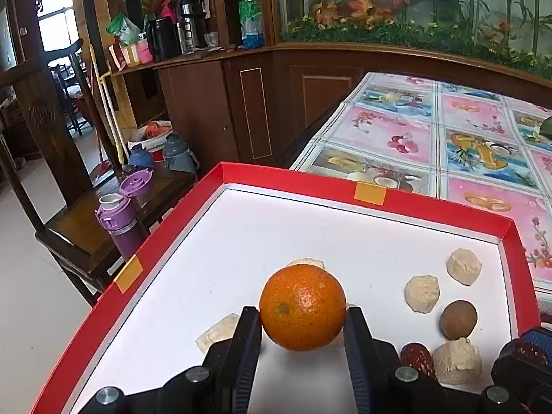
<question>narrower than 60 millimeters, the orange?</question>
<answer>yes</answer>
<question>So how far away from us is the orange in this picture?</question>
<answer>105 millimeters or so.</answer>
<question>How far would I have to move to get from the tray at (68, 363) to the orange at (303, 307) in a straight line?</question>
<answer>About 141 millimeters.</answer>
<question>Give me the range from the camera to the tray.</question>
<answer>126 millimeters from the camera.</answer>
